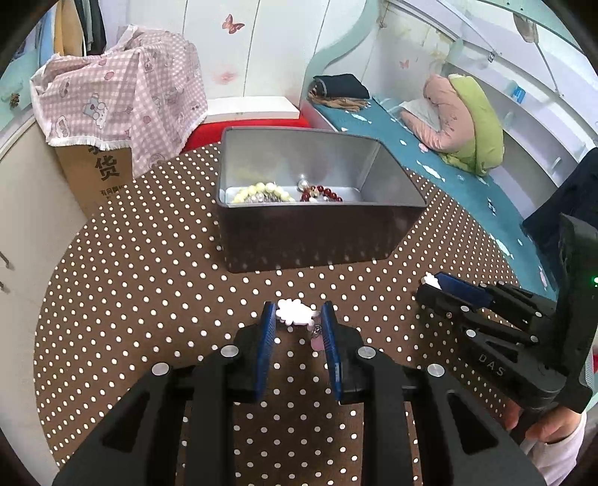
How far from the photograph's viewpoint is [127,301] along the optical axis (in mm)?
135

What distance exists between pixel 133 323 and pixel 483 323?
240 millimetres

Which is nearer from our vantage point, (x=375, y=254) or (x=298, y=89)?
(x=375, y=254)

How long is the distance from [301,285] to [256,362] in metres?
0.099

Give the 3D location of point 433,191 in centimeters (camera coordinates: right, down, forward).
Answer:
(19.6, -8.8, 29.2)

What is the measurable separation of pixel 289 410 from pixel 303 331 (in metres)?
0.055

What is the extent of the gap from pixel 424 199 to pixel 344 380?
0.139 m

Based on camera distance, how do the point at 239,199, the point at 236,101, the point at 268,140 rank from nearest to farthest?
the point at 268,140
the point at 239,199
the point at 236,101

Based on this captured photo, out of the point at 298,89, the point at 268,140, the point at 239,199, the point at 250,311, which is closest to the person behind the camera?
the point at 250,311

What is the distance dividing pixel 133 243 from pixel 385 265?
0.224 m

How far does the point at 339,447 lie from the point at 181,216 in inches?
8.69

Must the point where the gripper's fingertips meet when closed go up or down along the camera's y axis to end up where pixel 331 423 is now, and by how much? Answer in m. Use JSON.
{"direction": "down", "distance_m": 0.075}

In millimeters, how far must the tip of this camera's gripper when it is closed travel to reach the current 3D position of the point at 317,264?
58

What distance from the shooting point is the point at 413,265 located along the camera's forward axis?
203mm

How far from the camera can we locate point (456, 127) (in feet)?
3.097

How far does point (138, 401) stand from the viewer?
0.047 m

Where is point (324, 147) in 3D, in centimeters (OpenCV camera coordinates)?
(2.2, -9.5, 19.7)

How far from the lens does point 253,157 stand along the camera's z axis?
18.9cm

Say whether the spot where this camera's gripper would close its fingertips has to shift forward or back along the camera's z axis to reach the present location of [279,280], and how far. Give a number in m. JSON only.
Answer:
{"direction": "forward", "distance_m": 0.040}

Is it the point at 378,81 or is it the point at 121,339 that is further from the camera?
the point at 378,81

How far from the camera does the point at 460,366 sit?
5.85 inches

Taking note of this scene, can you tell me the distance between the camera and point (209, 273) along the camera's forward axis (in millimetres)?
163

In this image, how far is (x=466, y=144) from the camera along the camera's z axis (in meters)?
0.969

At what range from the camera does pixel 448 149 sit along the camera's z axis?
1.047m

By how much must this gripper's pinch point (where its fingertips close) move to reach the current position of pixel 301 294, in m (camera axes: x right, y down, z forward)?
(0.001, -0.003, 0.037)

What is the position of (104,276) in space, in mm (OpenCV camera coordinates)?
(-161, 21, 140)

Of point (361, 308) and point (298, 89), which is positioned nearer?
point (361, 308)
